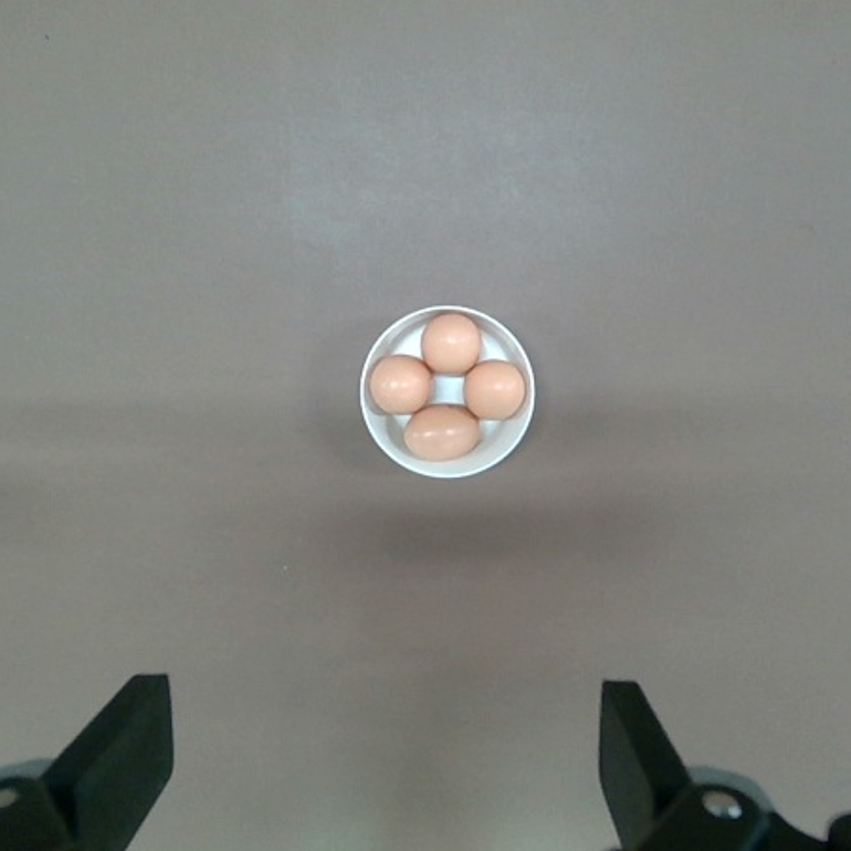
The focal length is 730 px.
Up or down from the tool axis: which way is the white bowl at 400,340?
Up
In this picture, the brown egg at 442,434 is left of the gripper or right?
Right
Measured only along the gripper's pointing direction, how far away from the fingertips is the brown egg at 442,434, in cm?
34.9 cm
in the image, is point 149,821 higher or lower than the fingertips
Lower
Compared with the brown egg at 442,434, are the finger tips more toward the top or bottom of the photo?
Bottom
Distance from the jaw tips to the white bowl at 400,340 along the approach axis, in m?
0.374 m
